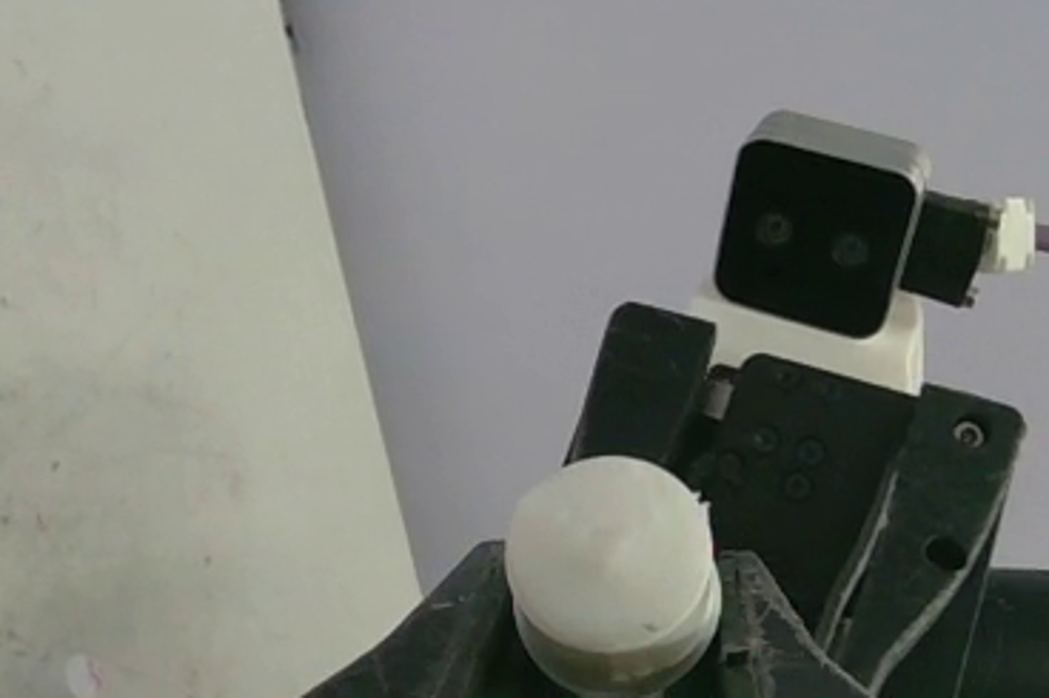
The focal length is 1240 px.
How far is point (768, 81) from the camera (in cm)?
85.1
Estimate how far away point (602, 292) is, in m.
0.875
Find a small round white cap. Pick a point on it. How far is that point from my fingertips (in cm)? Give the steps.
Where the fingertips would meet: pixel (623, 577), depth: about 14.9 cm
Small round white cap: pixel (608, 542), depth: about 11.0 cm
Forward = object depth - fingertip depth = 11.0 - 14.9 = -3.9 cm
Right of the fingertips: about 0.0 cm
Down from the fingertips: about -0.7 cm
Straight-line distance = sqrt(forward^2 + right^2 + down^2) = sqrt((-3.9)^2 + 0.0^2 + (-0.7)^2) = 4.0 cm
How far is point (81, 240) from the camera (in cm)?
59.7
